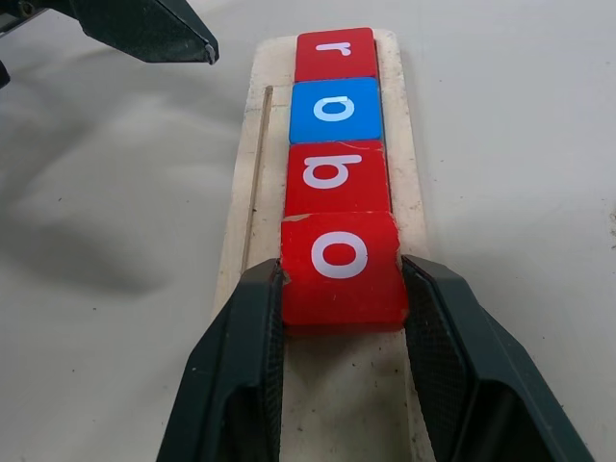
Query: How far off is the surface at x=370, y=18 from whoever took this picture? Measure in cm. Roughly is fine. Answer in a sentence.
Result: In camera coordinates, the surface at x=370, y=18 has a depth of 18 cm.
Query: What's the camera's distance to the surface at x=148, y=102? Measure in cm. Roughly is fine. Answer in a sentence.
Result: Seen from the camera, the surface at x=148, y=102 lies at a depth of 17 cm.
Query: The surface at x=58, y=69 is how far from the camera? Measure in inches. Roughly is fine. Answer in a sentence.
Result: The distance from the camera to the surface at x=58, y=69 is 8 in.
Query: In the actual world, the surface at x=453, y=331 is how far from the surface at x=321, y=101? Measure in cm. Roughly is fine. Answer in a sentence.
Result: From the surface at x=453, y=331 to the surface at x=321, y=101 it is 9 cm.
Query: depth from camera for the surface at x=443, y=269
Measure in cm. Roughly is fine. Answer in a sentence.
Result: The surface at x=443, y=269 sits 9 cm from the camera.
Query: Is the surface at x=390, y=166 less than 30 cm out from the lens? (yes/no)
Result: yes
